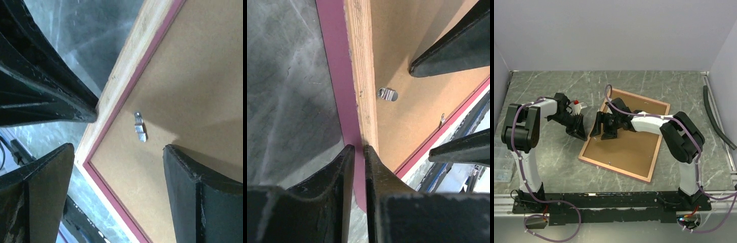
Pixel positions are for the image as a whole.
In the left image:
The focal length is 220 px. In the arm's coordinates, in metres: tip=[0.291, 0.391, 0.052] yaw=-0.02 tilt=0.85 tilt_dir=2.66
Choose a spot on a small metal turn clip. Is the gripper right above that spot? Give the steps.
Small metal turn clip: pixel (140, 126)
Spot straight below the gripper: (142, 134)
Gap right in the image ≈ -0.002 m
Gap up in the image ≈ 0.005 m
Image right, in the arm's axes = (cos(yaw), sin(yaw)) = (cos(-0.02), sin(-0.02)) = (1.000, -0.020)
Image up, in the arm's axes = (-sin(yaw), cos(yaw)) = (0.020, 1.000)
Move = gap right × image right + gap up × image up = -0.002 × (1.000, -0.020) + 0.005 × (0.020, 1.000) = (-0.002, 0.005) m
New position = tip + move = (0.291, 0.391) + (-0.002, 0.005) = (0.289, 0.396) m
Length of the move = √((-0.002)² + 0.005²) = 0.005 m
Lined up (within 0.02 m)? 0.005 < 0.02, so yes
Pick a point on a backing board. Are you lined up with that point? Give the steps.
Backing board: pixel (237, 76)
Spot straight below the gripper: (142, 134)
Gap right in the image ≈ 0.054 m
Gap up in the image ≈ 0.056 m
Image right, in the arm's axes = (cos(yaw), sin(yaw)) = (cos(-0.02), sin(-0.02)) = (1.000, -0.020)
Image up, in the arm's axes = (-sin(yaw), cos(yaw)) = (0.020, 1.000)
Move = gap right × image right + gap up × image up = 0.054 × (1.000, -0.020) + 0.056 × (0.020, 1.000) = (0.055, 0.055) m
New position = tip + move = (0.291, 0.391) + (0.055, 0.055) = (0.346, 0.446) m
Length of the move = √(0.055² + 0.055²) = 0.078 m
Lined up (within 0.02 m)? 0.078 ≥ 0.02, so no
